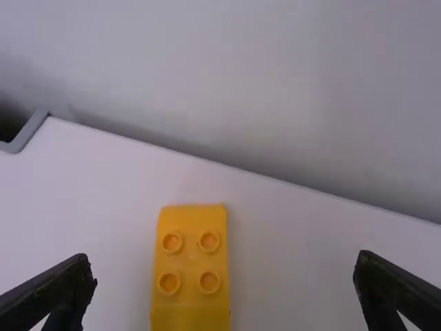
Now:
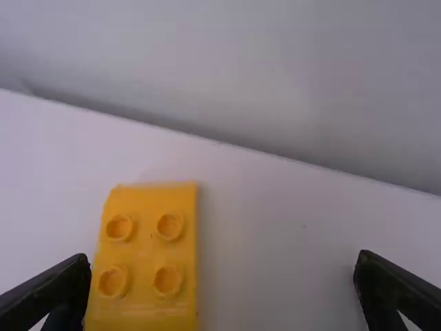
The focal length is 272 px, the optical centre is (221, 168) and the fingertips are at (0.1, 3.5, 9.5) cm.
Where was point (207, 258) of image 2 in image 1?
[233, 265]
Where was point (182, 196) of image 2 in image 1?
[217, 217]
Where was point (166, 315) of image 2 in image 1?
[209, 308]
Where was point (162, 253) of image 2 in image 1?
[205, 261]
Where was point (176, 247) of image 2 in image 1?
[214, 257]
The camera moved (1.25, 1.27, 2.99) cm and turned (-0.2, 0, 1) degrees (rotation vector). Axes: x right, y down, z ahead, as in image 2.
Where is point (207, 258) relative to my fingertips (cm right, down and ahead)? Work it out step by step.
In image 1: (233, 265)
Lens distortion: small
Without the rotation = (233, 265) rotated by (0.2, 0, -1) degrees = (235, 264)
Parallax in x = 235 - 207 = 28 px
Pixels from centre = 235 - 221 = 14 px
Depth = (focal length · move right - pixels from centre · move ahead) / parallax = (272 · 1.25 - 14 · 2.99) / 28 = (340 - 41.86) / 28 = 298.14 / 28 = 10.6 cm
Right of the camera = (x - centre x) · depth / focal length = (207 - 221) · 10.6 / 272 = -0.5 cm
Down from the camera = (y - centre y) · depth / focal length = (258 - 168) · 10.6 / 272 = 3.5 cm
Offset = (right, down, depth) - fingertips = (-0.5, 3.5, 10.6) - (0.1, 3.5, 9.5) = (-0.6, 0.0, 1.1) cm
Would closing now pinch that exact spot? maybe
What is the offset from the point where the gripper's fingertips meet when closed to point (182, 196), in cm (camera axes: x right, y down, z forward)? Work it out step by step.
In image 1: (217, 217)
Lens distortion: small
Without the rotation = (217, 217) rotated by (0.2, 0, -1) degrees = (218, 216)
Parallax in x = 218 - 182 = 36 px
Pixels from centre = 218 - 221 = -3 px
Depth = (focal length · move right - pixels from centre · move ahead) / parallax = (272 · 1.25 - (-3) · 2.99) / 36 = (340 - (-8.97)) / 36 = 348.97 / 36 = 9.7 cm
Right of the camera = (x - centre x) · depth / focal length = (182 - 221) · 9.7 / 272 = -1.4 cm
Down from the camera = (y - centre y) · depth / focal length = (196 - 168) · 9.7 / 272 = 1.0 cm
Offset = (right, down, depth) - fingertips = (-1.4, 1.0, 9.7) - (0.1, 3.5, 9.5) = (-1.5, -2.5, 0.2) cm
Would closing now pinch that exact spot? no
